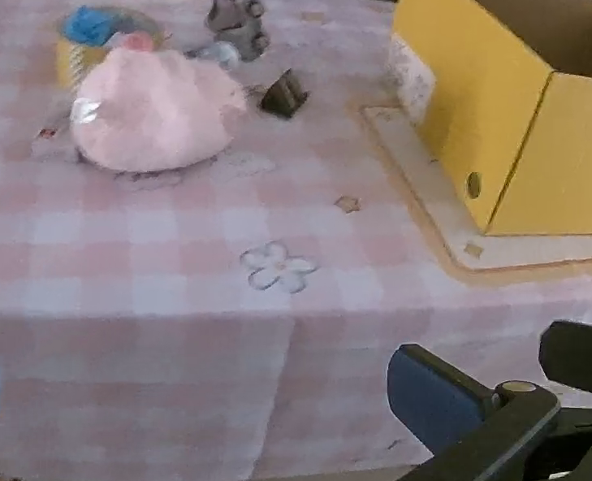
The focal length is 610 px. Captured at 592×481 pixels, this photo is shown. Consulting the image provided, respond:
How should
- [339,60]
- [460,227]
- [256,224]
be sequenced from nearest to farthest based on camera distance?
[256,224], [460,227], [339,60]

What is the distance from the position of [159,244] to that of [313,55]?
29.2cm

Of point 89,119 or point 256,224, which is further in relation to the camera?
point 256,224

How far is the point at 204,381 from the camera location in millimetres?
318

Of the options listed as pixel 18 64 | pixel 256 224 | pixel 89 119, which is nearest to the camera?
pixel 89 119

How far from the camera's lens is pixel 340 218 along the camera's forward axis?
362mm

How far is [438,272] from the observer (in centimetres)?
34.1

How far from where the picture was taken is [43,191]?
33.0 cm

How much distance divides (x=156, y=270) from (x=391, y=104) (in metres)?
0.271

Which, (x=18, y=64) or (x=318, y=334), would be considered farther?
(x=18, y=64)

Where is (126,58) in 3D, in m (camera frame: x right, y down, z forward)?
(-0.088, -0.097, 0.304)

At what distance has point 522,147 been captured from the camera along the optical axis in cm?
33.2

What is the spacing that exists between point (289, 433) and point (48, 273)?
184 mm

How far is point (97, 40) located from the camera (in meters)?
0.412

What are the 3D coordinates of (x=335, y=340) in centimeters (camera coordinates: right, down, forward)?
(2.2, 5.2, 31.7)

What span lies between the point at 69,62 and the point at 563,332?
369 millimetres

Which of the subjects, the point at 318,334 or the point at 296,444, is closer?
the point at 318,334

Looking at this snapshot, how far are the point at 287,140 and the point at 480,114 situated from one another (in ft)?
0.439

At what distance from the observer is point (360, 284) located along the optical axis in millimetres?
322

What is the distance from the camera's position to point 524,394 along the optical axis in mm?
97

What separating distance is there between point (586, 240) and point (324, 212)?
0.633 feet

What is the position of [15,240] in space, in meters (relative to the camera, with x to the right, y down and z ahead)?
(-0.146, 0.001, 0.295)

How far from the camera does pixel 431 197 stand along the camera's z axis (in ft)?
1.299
